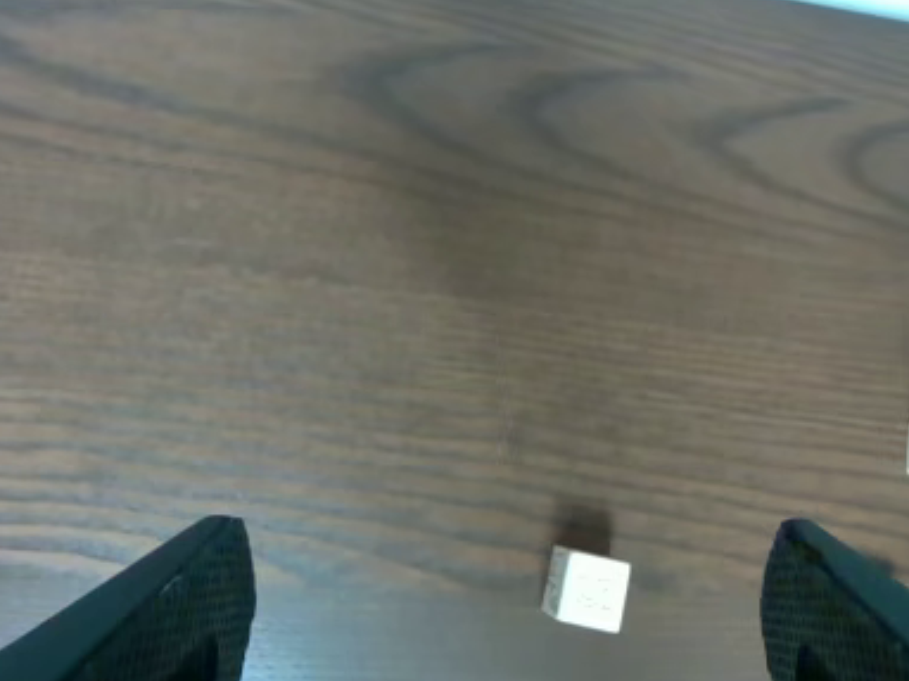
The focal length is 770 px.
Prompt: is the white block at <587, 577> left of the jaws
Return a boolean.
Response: false

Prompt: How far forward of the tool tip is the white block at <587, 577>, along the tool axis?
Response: 18.3 centimeters ahead.

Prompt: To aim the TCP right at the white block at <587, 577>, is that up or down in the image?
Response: Down, in the camera frame.

